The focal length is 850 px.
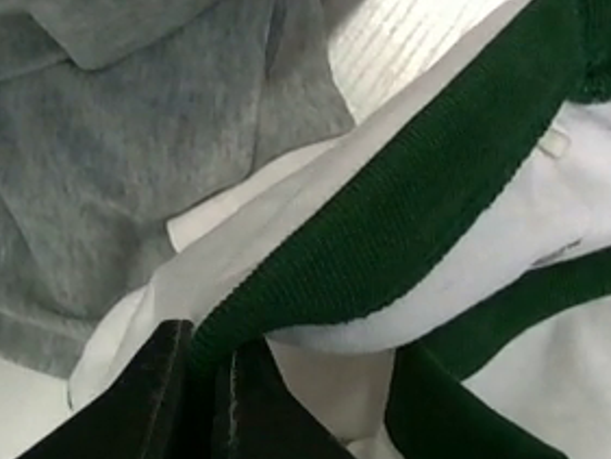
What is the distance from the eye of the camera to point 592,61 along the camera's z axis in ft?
0.52

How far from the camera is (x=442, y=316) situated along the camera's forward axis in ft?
0.49

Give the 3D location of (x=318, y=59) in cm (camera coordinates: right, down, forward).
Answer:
(0.4, -5.1, 25.9)

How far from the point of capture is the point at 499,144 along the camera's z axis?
0.14 meters

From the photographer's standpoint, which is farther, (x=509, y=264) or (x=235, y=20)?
(x=235, y=20)

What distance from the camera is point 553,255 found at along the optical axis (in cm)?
16.3

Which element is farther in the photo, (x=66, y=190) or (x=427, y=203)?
(x=66, y=190)

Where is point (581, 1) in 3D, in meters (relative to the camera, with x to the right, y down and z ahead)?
(0.048, -0.040, 0.155)

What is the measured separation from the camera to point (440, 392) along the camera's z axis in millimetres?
171

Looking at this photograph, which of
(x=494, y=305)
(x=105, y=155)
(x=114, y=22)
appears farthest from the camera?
(x=105, y=155)

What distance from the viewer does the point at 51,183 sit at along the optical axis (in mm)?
246

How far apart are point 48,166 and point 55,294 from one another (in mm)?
44

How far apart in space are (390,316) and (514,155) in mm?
33

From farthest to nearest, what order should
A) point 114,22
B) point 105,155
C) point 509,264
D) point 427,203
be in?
point 105,155 → point 114,22 → point 509,264 → point 427,203

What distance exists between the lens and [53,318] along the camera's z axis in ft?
0.86

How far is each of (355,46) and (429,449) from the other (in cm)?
13.7

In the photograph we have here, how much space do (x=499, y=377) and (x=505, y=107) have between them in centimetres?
9.5

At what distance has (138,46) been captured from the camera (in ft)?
0.78

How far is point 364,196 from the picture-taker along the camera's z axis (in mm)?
126

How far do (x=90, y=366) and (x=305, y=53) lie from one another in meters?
0.11

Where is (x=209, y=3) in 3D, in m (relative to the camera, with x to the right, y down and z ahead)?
(-0.026, -0.062, 0.233)

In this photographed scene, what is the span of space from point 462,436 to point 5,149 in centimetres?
16.1

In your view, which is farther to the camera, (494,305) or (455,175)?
(494,305)
